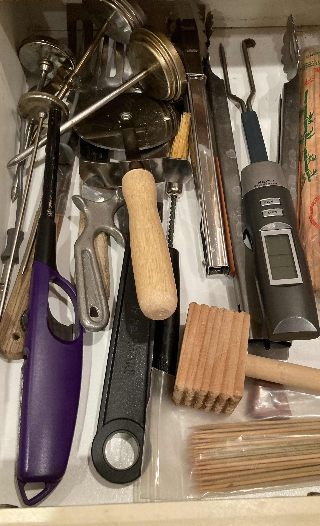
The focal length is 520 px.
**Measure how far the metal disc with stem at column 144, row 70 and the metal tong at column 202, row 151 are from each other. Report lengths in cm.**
The distance is about 8.3 cm.

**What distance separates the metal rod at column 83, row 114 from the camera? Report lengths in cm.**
39.9 cm or so.

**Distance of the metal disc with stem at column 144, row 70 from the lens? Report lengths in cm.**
The metal disc with stem at column 144, row 70 sits about 41.6 cm away.

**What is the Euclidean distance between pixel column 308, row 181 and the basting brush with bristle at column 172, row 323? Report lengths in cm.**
Best guess: 14.9 cm.

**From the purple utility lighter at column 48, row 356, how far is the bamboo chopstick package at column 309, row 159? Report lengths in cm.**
approx 23.8 cm

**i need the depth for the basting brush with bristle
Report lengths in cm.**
I'd say 33.7 cm.

